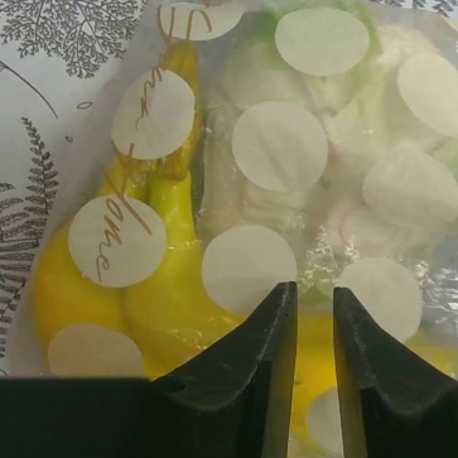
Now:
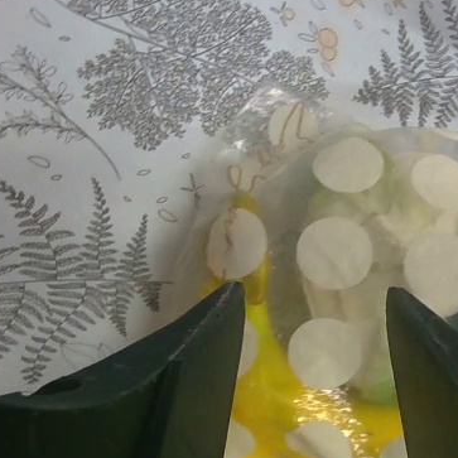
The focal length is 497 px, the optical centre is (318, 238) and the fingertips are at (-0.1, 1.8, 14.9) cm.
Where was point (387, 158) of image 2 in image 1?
[375, 40]
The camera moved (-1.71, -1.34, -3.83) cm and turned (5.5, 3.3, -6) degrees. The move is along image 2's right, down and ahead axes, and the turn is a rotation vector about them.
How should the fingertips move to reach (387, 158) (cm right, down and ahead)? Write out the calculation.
In image 1: (375, 40)
Lens distortion: small
Corrected for the turn = (375, 40) rotated by (-5.5, -3.3, 6) degrees = (362, 100)
Parallax in y = 100 - 158 = -58 px
Pixels from centre = 100 - 238 = -138 px
Depth = (focal length * move down - pixels from centre * move ahead) / parallax = (497 * (-1.34) - (-138) * (-3.83)) / (-58) = (-665.98 - 528.54) / (-58) = -1194.52 / (-58) = 20.6 cm
Right of the camera = (x - centre x) * depth / focal length = (387 - 318) * 20.6 / 497 = 2.9 cm
Down from the camera = (y - centre y) * depth / focal length = (158 - 238) * 20.6 / 497 = -3.3 cm
Offset = (right, down, depth) - fingertips = (2.9, -3.3, 20.6) - (-0.1, 1.8, 14.9) = (3.0, -5.1, 5.7) cm
Between the fingers? no
